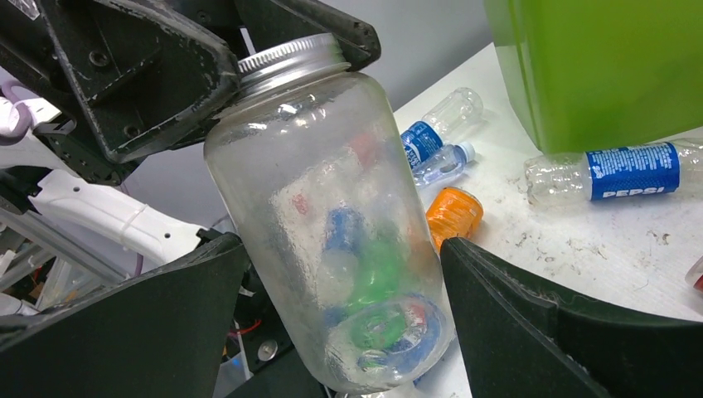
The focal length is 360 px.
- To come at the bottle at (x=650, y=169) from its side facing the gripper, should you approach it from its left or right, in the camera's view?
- Left.
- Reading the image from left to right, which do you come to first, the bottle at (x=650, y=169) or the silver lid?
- The silver lid.
